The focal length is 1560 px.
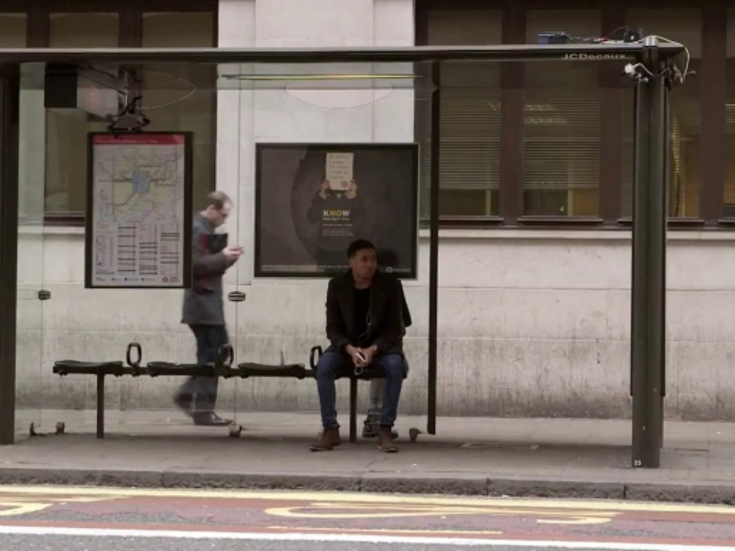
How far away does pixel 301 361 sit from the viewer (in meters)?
11.5

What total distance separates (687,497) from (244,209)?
4265mm

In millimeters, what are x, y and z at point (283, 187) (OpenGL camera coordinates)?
(-628, 654, -11628)

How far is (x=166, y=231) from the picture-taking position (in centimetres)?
1143

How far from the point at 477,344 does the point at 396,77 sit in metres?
3.44

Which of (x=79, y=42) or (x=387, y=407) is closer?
(x=387, y=407)

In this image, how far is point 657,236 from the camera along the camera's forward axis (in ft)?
31.5

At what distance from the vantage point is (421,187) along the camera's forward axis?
37.2 feet

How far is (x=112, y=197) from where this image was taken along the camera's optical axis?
11.4 m

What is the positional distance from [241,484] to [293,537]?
195cm

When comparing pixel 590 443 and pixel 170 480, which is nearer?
pixel 170 480

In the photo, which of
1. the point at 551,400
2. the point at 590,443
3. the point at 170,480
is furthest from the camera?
the point at 551,400

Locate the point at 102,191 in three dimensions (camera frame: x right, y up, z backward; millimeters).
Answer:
(-1934, 608, -11369)

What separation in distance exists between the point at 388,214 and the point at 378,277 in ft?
2.48

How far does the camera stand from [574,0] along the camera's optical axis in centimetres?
1349

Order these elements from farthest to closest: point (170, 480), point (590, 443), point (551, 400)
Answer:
point (551, 400)
point (590, 443)
point (170, 480)

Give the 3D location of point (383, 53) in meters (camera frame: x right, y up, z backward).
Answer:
(0.10, 1.36, -9.59)

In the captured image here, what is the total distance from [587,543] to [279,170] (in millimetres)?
5019

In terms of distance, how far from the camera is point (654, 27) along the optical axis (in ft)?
44.1

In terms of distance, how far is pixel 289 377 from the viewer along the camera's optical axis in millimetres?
11464

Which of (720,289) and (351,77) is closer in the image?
(351,77)

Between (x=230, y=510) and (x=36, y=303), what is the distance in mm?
3340

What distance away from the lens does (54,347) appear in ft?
37.2
